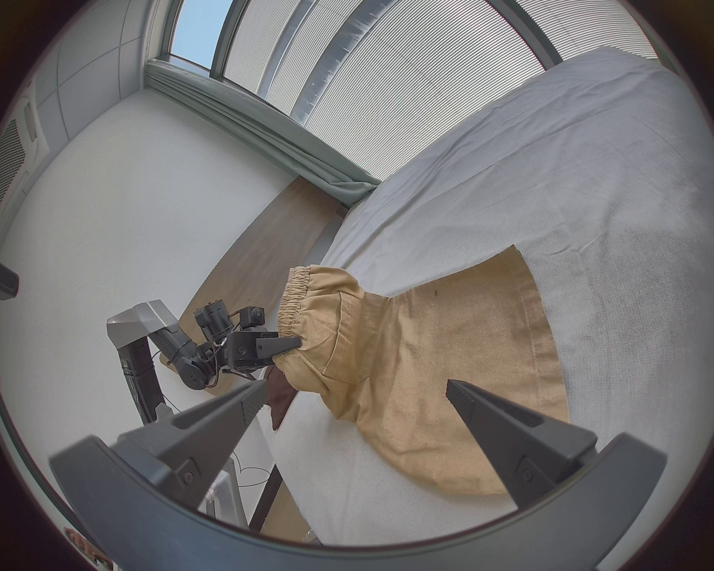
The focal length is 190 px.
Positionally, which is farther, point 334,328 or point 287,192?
point 287,192

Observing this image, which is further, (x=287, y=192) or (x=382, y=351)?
(x=287, y=192)

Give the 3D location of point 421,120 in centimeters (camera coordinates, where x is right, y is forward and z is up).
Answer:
(36.8, 84.5, 93.4)

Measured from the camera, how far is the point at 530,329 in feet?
0.492

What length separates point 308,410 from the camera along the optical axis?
38.4cm

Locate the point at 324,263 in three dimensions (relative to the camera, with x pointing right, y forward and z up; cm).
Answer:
(-17.2, 102.5, 12.2)

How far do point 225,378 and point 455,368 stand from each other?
3.272 ft

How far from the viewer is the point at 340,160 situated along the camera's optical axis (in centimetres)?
112.2

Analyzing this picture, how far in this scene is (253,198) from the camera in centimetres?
110.4

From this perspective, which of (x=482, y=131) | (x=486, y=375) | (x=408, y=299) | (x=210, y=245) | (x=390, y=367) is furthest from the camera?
(x=210, y=245)

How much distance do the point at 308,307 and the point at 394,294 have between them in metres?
0.198

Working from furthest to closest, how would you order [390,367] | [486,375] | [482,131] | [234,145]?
1. [234,145]
2. [482,131]
3. [390,367]
4. [486,375]

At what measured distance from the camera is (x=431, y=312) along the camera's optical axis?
0.902ft

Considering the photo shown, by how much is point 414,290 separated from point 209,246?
3.660 feet

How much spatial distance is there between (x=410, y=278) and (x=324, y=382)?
0.807 feet

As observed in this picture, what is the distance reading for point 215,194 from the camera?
97.2cm

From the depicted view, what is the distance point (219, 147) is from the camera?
102.6 centimetres

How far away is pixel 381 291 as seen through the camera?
43.2 cm

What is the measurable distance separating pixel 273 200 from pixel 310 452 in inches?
51.59

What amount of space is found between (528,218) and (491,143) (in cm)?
36.5

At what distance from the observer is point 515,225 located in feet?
0.739

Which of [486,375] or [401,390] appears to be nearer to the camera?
[486,375]

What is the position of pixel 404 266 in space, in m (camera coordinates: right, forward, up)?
(0.105, 0.413, 0.043)
